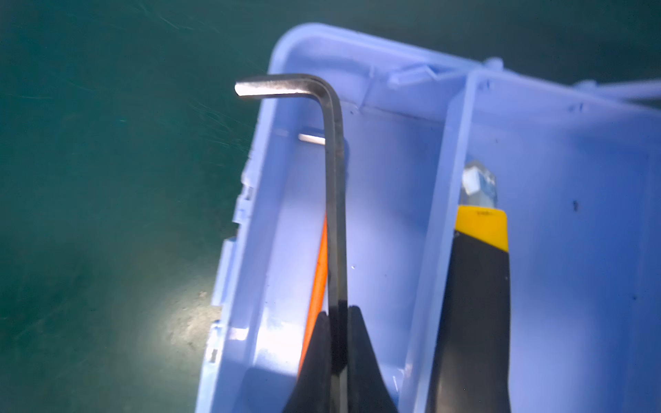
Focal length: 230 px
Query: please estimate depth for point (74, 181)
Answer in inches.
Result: 7.3in or so.
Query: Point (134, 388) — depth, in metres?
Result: I'd say 0.182m.
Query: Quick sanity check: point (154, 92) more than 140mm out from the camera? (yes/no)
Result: yes
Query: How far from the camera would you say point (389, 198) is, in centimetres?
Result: Its depth is about 19.5cm.
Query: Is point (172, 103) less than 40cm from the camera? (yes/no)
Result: yes
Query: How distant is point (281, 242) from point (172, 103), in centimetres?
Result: They're about 14.1cm apart.
